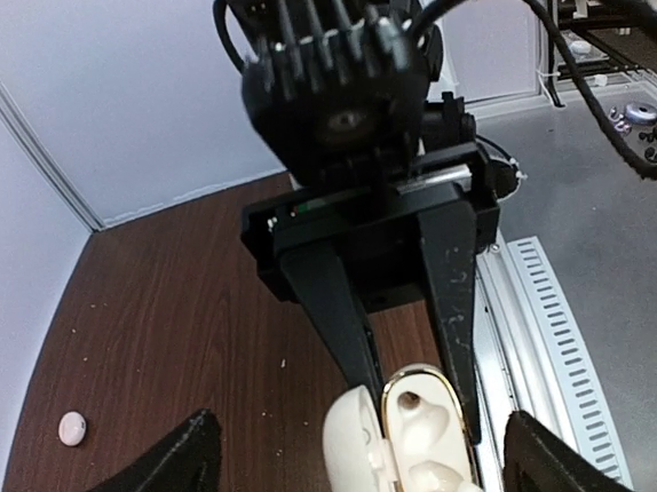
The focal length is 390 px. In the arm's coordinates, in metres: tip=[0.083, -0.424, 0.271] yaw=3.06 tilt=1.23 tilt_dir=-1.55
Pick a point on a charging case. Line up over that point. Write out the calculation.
Charging case: at (418, 459)
Spot straight below the gripper: (362, 435)
Offset right in the picture ≈ 0.012 m
Offset up in the picture ≈ -0.004 m
Picture right, in the arm's axes = (cos(yaw), sin(yaw)) = (cos(3.06), sin(3.06)) = (-0.997, 0.082)
Picture up, in the arm's axes = (-sin(yaw), cos(yaw)) = (-0.082, -0.997)
Move = offset right * picture right + offset up * picture up = 0.012 * (-0.997, 0.082) + (-0.004) * (-0.082, -0.997) = (-0.012, 0.005) m
New position = tip + move = (0.083, -0.424) + (-0.012, 0.005) = (0.071, -0.419) m
Length of the move = sqrt((-0.012)^2 + 0.005^2) = 0.013 m
Lined up already (within 0.02 m)? 0.013 < 0.02, so yes
